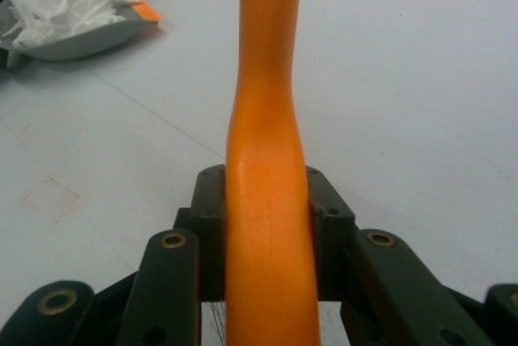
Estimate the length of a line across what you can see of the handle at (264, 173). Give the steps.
True size ≈ 2.3 cm
Endpoints: (225, 174), (305, 172)
Size in the image = √((305 - 225)² + (174 - 172)²) = 80 px
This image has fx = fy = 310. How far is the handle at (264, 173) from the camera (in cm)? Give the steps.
Depth = focal length × true size / size in the image = 310 × 2.3 / 80 = 8.9 cm
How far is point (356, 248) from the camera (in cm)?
7.1
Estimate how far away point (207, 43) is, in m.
0.297
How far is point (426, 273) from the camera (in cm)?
6.0
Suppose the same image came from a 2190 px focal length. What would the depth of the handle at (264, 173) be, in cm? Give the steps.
Depth = focal length × true size / size in the image = 2190 × 2.3 / 80 = 63.0 cm
